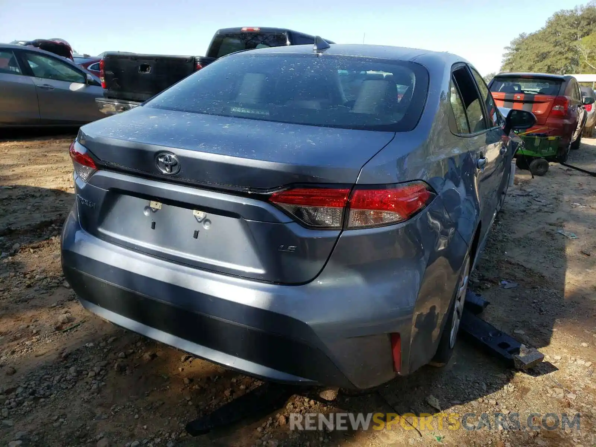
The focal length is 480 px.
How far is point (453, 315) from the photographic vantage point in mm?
2309

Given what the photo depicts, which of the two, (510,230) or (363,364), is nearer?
(363,364)

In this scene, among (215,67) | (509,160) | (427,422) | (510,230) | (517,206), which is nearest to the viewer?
(427,422)

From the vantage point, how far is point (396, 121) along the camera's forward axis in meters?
2.06

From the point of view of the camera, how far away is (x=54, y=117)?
8.16 meters

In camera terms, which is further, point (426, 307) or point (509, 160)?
point (509, 160)

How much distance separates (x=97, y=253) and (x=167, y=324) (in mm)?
440

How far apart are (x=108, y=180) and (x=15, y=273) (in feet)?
6.31

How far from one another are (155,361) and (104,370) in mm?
248

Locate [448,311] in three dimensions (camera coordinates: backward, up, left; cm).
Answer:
(-212, -39, -66)

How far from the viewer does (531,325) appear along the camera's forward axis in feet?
10.3

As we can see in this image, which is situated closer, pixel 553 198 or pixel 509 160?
pixel 509 160

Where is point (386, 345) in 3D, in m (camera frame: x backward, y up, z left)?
(-1.76, -0.45, -0.32)

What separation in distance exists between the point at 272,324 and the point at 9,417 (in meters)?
1.32

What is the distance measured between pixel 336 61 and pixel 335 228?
1303mm

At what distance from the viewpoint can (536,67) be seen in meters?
53.9

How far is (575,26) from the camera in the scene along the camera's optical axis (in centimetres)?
5550

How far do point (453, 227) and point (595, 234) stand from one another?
383 cm

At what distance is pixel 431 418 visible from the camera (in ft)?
7.37

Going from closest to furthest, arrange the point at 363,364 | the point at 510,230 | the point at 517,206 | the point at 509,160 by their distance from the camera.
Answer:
the point at 363,364 < the point at 509,160 < the point at 510,230 < the point at 517,206

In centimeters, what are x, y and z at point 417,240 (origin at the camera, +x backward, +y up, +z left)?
(-177, -6, -44)

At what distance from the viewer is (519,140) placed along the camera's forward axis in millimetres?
4570

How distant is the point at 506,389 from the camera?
2.48m
